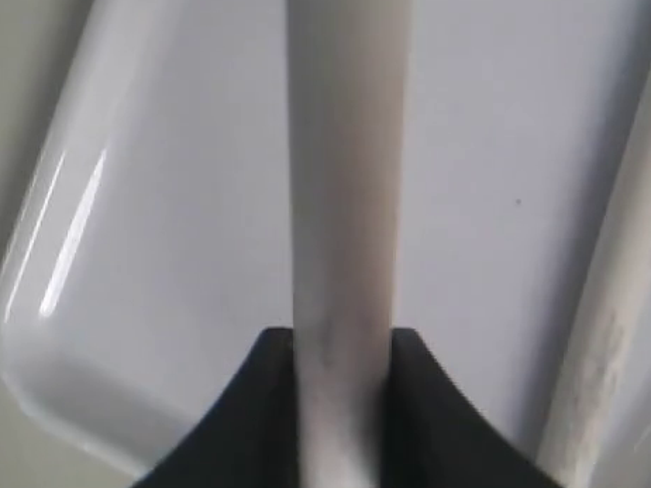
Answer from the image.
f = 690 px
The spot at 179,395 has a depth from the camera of 22 centimeters.
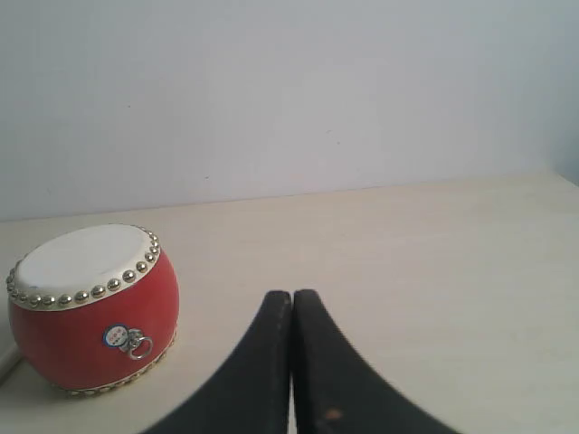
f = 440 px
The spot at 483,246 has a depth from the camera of 53 centimeters.
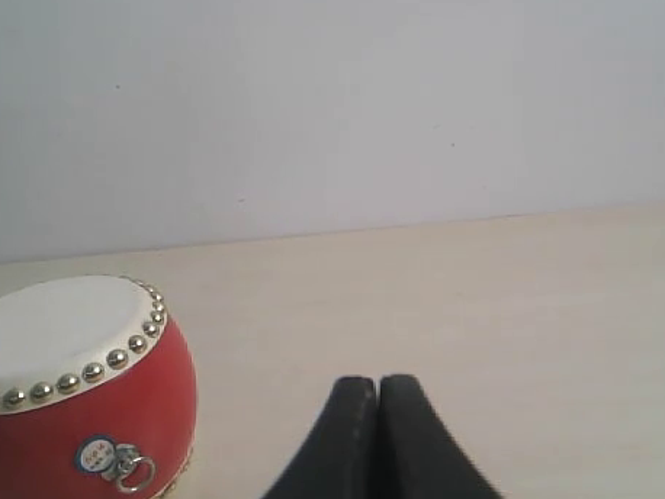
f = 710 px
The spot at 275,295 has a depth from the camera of 61 centimeters.
